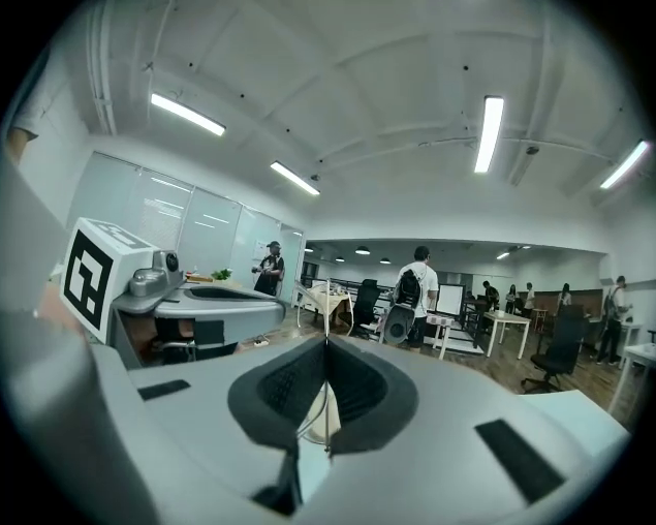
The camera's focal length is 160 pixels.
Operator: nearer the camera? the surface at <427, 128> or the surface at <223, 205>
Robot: The surface at <427, 128>
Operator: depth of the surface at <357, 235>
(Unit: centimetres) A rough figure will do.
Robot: 377 centimetres
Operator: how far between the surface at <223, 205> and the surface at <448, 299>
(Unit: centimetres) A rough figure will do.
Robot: 427 centimetres
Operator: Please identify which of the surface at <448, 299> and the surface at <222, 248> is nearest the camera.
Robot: The surface at <448, 299>
